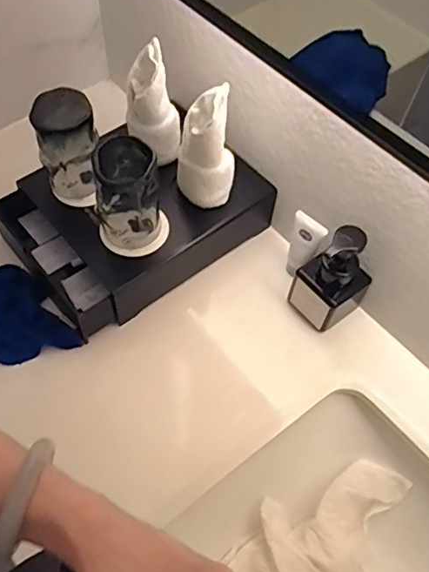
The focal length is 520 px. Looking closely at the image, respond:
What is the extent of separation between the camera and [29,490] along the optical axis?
0.264 meters

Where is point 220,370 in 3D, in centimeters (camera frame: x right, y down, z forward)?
(0.7, 10.5, 64.1)

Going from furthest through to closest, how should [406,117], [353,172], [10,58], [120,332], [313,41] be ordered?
1. [406,117]
2. [313,41]
3. [10,58]
4. [120,332]
5. [353,172]

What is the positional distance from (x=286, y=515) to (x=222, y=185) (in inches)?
16.26

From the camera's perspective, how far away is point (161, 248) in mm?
634

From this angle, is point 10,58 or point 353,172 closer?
point 353,172

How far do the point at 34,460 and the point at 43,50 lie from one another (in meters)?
0.698

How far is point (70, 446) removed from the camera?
59.1cm

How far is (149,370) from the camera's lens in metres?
0.639

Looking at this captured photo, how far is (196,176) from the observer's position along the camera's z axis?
64.3 centimetres

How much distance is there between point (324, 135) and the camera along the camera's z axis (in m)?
0.587

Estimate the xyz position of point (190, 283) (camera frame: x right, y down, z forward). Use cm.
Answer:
(-3.3, -0.3, 69.1)

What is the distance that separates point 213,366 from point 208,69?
36.5cm

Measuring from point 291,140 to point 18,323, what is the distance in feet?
1.275

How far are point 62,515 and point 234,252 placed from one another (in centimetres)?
50.7

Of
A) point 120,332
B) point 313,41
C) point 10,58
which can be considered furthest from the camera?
point 313,41

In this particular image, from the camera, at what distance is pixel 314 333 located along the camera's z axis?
0.670m

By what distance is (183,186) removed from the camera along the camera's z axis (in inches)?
26.48

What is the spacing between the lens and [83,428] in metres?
0.602

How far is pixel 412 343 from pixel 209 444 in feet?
0.887

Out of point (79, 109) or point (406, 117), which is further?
point (406, 117)

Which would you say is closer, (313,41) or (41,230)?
(41,230)

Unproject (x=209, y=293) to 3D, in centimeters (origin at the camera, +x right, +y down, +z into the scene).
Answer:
(-0.7, 1.1, 68.7)
